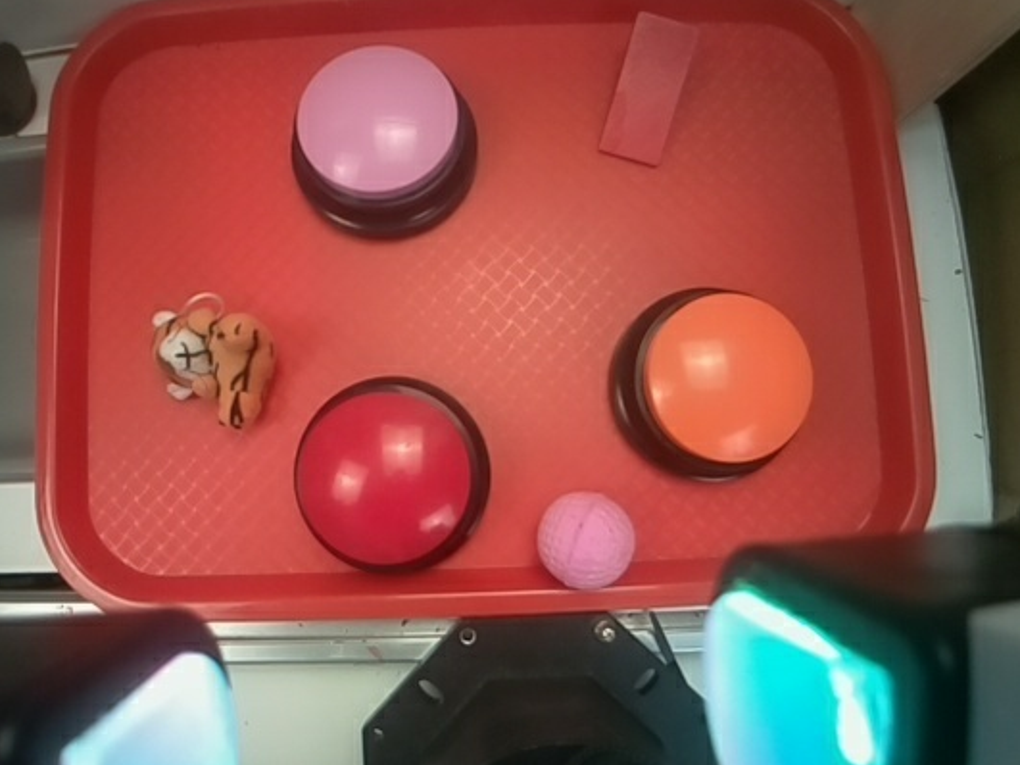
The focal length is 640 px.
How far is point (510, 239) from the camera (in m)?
0.302
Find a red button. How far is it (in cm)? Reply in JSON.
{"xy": [388, 471], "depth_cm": 25.5}
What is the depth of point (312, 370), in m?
0.297
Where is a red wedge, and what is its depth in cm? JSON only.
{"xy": [652, 83], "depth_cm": 30.2}
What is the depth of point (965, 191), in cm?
30.5
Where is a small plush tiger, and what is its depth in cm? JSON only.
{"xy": [221, 362], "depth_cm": 26.9}
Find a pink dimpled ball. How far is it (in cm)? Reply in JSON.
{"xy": [586, 537], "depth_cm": 26.4}
